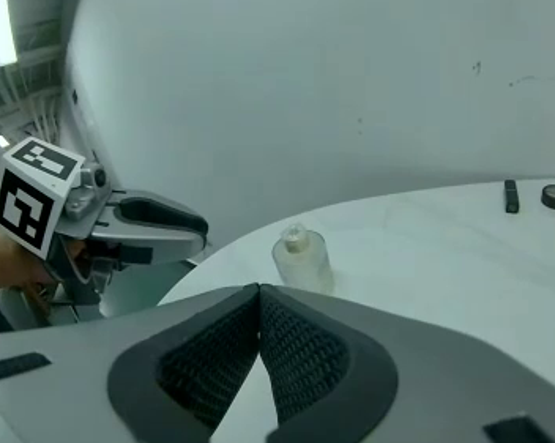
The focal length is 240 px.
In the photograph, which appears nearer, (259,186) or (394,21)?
(394,21)

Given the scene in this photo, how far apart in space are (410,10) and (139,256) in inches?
21.44

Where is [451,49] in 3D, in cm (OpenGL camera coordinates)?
(31.2, 28.1, -29.4)

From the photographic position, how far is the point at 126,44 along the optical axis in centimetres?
81.8

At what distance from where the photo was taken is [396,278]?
30.2 centimetres

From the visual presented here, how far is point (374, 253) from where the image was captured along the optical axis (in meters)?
0.354

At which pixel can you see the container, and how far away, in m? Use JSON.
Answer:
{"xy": [301, 259], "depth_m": 0.287}

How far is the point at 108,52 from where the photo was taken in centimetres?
97.2

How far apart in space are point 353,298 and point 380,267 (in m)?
0.065

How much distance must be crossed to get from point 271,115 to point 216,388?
0.624 metres

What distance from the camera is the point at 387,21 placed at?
32.3 cm

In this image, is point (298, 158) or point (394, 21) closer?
point (394, 21)

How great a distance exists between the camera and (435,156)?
16.65 inches

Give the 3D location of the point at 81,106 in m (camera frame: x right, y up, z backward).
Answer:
(-2.072, 1.124, -1.840)

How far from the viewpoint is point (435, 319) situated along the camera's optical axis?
0.773ft

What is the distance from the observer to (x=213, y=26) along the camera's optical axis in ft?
1.722

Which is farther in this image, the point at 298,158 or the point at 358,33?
the point at 298,158

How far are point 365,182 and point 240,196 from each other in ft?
1.603
